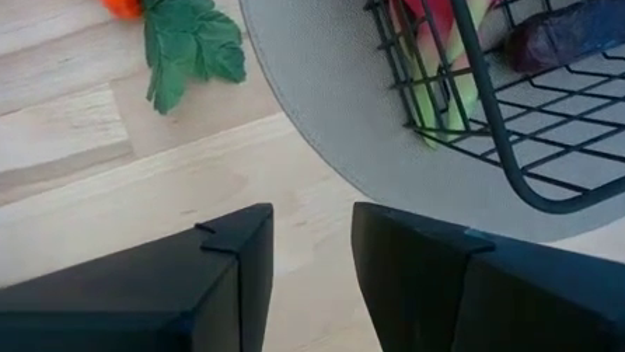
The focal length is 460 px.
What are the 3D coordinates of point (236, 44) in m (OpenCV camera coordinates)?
(-0.044, -0.075, 0.252)

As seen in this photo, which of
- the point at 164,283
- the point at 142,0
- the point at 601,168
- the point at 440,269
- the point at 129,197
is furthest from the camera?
the point at 601,168

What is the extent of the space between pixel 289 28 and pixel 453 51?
0.093m

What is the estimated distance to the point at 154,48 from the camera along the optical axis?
224mm

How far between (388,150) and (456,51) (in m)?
0.077

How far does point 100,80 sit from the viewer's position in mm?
242

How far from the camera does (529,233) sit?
0.320 m

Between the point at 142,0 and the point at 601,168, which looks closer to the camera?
the point at 142,0

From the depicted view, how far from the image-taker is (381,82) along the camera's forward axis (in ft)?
0.925

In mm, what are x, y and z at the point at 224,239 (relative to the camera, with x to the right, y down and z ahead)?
(-14, 10, 74)

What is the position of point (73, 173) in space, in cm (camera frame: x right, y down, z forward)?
(-13.5, -0.1, 24.5)

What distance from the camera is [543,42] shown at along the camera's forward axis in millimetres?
265

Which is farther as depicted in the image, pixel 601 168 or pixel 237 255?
pixel 601 168

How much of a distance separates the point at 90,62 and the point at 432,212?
22.6cm

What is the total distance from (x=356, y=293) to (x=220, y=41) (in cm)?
17.6

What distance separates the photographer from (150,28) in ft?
0.744

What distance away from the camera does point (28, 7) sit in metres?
0.228

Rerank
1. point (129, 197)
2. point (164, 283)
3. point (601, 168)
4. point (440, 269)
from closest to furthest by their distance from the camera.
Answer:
point (164, 283)
point (440, 269)
point (129, 197)
point (601, 168)

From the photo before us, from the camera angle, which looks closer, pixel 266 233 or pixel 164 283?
pixel 164 283

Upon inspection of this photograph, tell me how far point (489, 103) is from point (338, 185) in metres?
0.135

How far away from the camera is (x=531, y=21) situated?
27.3 centimetres

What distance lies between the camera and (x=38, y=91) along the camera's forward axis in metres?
0.235

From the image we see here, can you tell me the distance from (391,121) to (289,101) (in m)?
0.066
